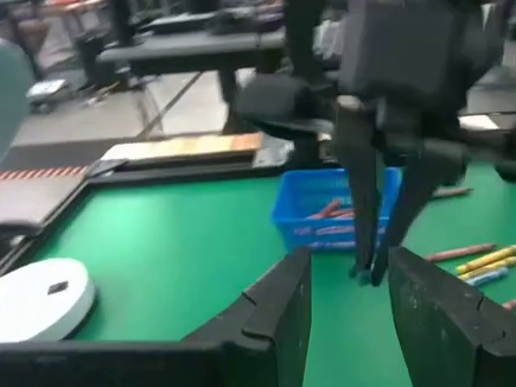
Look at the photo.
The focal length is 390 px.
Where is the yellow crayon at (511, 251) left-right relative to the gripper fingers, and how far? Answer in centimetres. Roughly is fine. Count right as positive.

21

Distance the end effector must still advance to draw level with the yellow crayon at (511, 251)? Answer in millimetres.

284

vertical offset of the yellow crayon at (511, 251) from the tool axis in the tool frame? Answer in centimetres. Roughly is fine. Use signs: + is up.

-15

